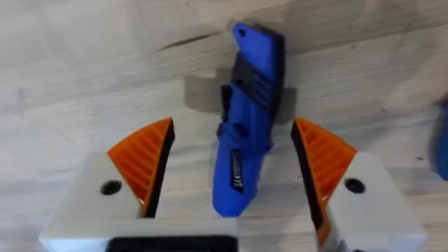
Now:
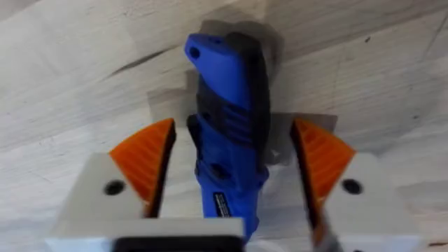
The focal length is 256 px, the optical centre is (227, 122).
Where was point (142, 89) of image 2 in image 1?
[183, 64]
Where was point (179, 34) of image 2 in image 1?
[223, 24]
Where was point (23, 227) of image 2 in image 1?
[25, 190]
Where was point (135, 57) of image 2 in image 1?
[186, 37]
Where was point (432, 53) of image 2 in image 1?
[394, 62]
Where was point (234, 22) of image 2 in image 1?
[265, 21]
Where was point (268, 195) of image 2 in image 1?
[265, 171]
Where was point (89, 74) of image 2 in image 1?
[144, 46]
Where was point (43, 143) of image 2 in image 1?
[81, 102]
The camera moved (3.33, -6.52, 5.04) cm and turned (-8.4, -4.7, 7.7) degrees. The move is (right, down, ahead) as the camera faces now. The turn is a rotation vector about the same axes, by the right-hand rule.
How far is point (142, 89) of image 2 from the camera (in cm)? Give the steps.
Match in image 1: (183, 64)
Lens distortion: small
Corrected for the turn = (183, 64) rotated by (8.4, 4.7, -7.7) degrees = (193, 29)
Disparity in y = 29 - 89 = -60 px
Pixels from centre = 29 - 122 = -93 px
Depth = (focal length * move down - pixels from centre * move ahead) / disparity = (256 * (-6.52) - (-93) * 5.04) / (-60) = (-1669.12 - (-468.72)) / (-60) = -1200.4 / (-60) = 20.0 cm
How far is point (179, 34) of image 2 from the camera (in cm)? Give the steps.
Match in image 1: (223, 24)
Lens distortion: small
Corrected for the turn = (223, 24) rotated by (8.4, 4.7, -7.7) degrees = (228, -22)
Disparity in y = -22 - 34 = -56 px
Pixels from centre = -22 - 122 = -144 px
Depth = (focal length * move down - pixels from centre * move ahead) / disparity = (256 * (-6.52) - (-144) * 5.04) / (-56) = (-1669.12 - (-725.76)) / (-56) = -943.36 / (-56) = 16.8 cm
